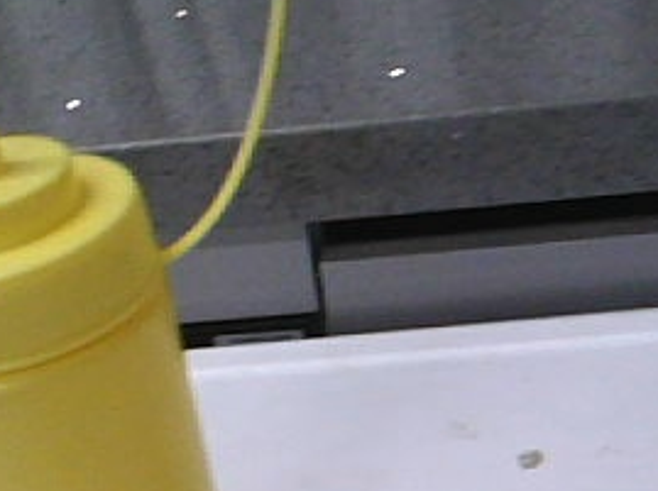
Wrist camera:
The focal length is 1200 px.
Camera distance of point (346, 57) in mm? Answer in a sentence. It's 518 mm away.
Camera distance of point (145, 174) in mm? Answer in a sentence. It's 470 mm away.
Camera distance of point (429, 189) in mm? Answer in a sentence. It's 458 mm away.
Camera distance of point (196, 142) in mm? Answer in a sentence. It's 461 mm away.
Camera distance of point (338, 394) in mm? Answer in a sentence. It's 464 mm away.
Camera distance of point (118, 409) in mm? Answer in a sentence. It's 229 mm away.
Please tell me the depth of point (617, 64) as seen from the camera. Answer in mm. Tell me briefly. 466 mm from the camera.
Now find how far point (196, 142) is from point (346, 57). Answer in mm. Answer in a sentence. It's about 91 mm.
